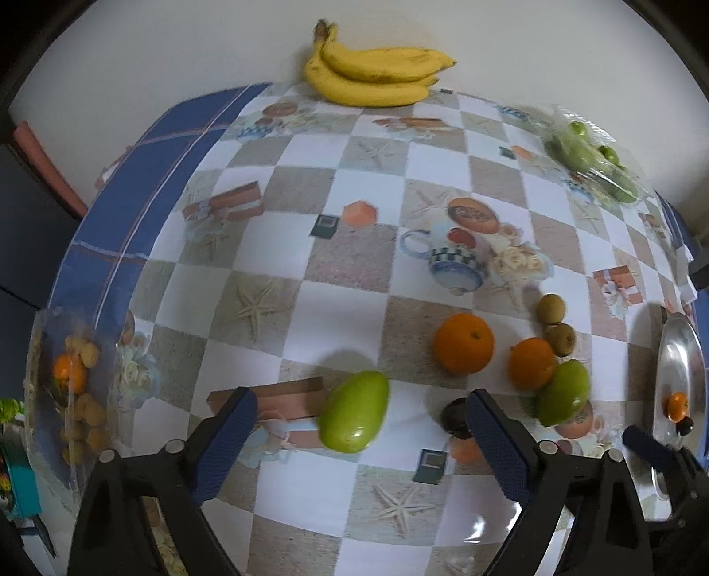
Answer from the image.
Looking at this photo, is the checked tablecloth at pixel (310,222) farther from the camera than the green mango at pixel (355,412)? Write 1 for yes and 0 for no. 1
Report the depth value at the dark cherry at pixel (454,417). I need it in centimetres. 15.6 centimetres
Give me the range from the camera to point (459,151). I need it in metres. 0.255 metres
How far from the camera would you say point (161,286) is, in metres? 0.210 metres
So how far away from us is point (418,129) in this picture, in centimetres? 26.9 centimetres
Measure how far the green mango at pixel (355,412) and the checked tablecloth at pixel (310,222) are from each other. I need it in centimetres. 16.0 centimetres
